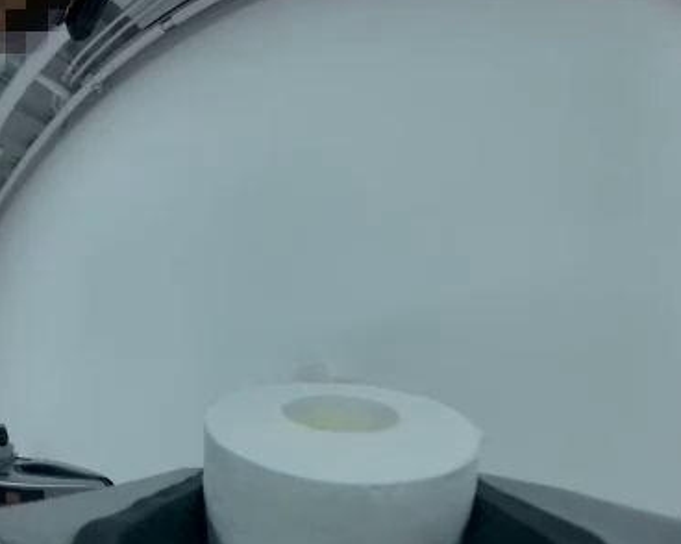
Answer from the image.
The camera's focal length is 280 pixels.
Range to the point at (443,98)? 56.5 centimeters
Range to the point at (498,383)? 38.8 centimeters
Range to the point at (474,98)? 55.2 centimeters
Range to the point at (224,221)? 57.2 centimeters
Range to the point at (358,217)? 51.7 centimeters
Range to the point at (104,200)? 69.3 centimeters
